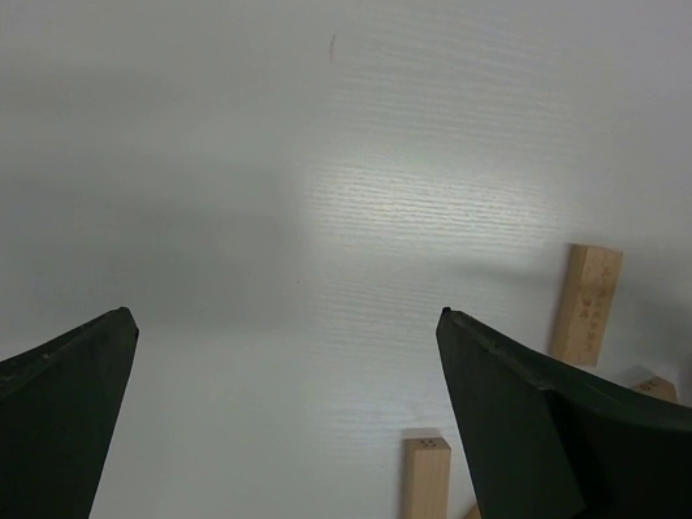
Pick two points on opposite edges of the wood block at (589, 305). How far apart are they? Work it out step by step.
Actual size ≈ 2.9 cm
Edges: (561, 300), (609, 310)
Size in the image = √((609 - 561)² + (310 - 300)²) = 49 px
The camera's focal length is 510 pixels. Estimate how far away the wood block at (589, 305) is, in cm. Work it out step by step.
Distance = focal length × actual size / size in the image = 510 × 2.9 / 49 = 30.2 cm
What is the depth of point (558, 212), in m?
0.31
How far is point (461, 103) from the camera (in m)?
0.29
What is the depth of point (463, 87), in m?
0.29
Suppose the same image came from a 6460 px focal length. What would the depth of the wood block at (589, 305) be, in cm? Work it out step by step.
Distance = focal length × actual size / size in the image = 6460 × 2.9 / 49 = 382.3 cm
